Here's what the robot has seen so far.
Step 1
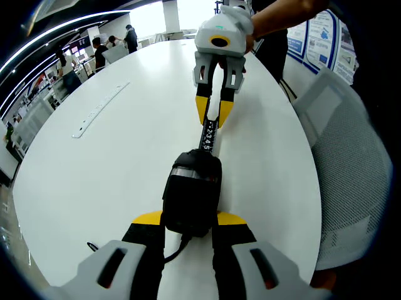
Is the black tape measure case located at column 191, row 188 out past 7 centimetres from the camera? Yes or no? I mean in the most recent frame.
Yes.
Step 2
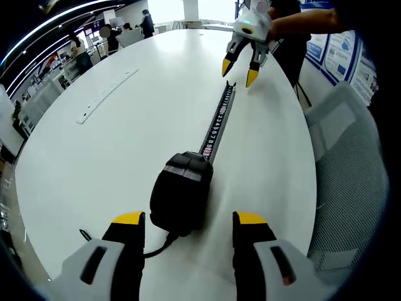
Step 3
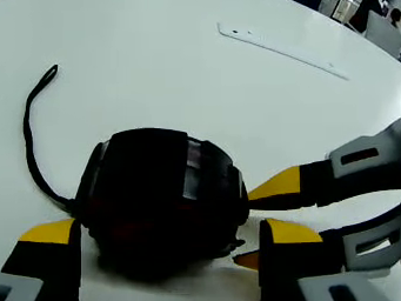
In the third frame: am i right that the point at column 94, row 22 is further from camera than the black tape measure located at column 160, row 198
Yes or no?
Yes.
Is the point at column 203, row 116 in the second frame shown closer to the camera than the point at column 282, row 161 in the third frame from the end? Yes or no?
No.
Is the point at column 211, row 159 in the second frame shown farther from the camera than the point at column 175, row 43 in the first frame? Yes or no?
No.
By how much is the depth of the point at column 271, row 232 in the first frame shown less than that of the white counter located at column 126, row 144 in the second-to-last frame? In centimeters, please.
8.5
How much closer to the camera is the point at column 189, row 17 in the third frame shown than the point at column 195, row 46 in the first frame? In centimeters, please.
42.8
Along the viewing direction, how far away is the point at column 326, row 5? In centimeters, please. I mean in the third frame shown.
260.8
